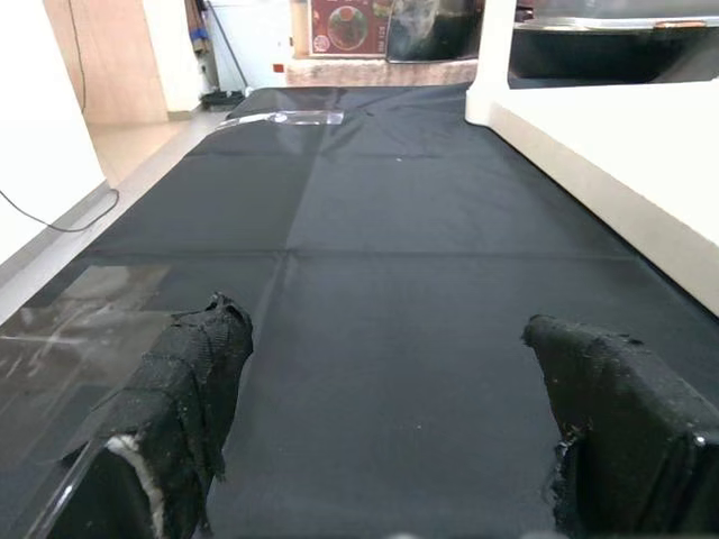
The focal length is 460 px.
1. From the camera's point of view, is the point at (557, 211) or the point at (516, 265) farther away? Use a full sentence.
Given the point at (516, 265) and the point at (557, 211), the farther one from the lens is the point at (557, 211).
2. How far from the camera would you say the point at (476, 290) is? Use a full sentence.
The range from the camera to the point at (476, 290) is 274 mm.
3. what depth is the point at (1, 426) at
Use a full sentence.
The camera sees the point at (1, 426) at a depth of 197 mm.
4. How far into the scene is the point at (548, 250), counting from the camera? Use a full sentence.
Relative to the camera, the point at (548, 250) sits at a depth of 310 mm.
